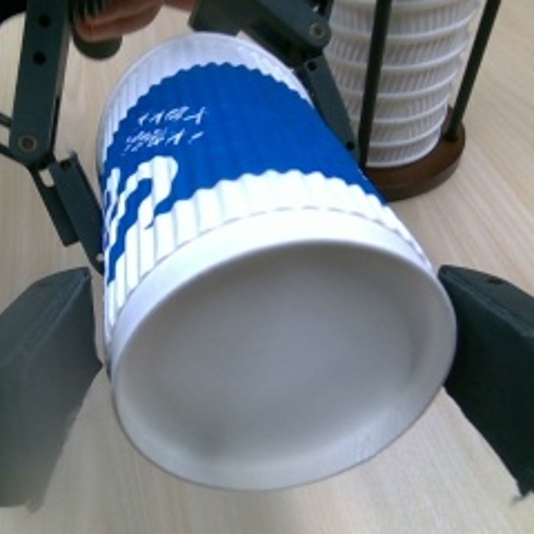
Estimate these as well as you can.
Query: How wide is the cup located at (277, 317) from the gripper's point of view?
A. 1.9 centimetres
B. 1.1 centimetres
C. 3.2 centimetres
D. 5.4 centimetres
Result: D.
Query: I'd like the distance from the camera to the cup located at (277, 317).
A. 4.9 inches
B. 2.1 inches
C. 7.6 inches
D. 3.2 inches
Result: D.
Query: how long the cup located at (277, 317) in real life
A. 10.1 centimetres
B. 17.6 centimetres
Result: A.
